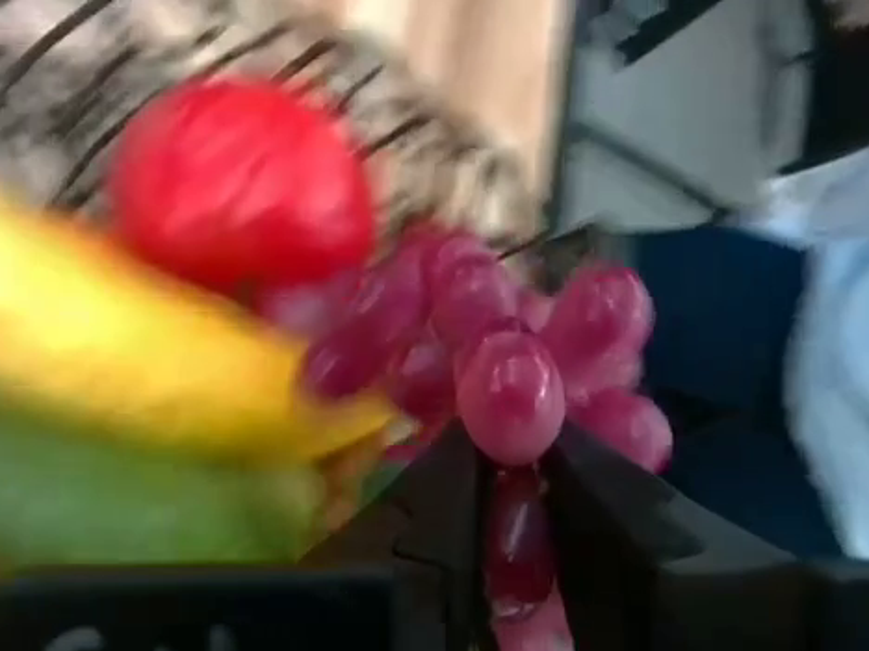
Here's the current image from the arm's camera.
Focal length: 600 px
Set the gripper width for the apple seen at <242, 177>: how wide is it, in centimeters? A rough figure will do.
~7cm
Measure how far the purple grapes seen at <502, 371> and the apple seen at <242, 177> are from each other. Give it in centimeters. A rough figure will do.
~11cm
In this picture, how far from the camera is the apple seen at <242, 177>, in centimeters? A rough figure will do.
~16cm
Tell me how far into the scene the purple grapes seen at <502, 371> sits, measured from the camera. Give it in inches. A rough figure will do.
~3in
